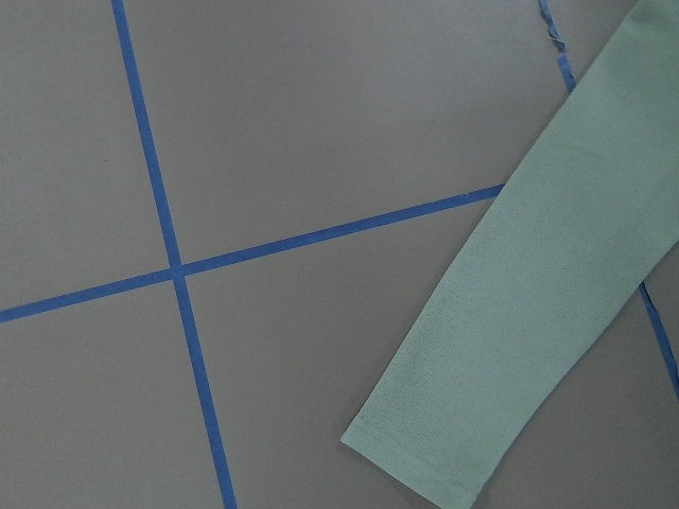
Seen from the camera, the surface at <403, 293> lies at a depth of 43.3 cm.
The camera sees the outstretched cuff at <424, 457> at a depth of 41.0 cm.
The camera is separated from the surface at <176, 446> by 40.2 cm.
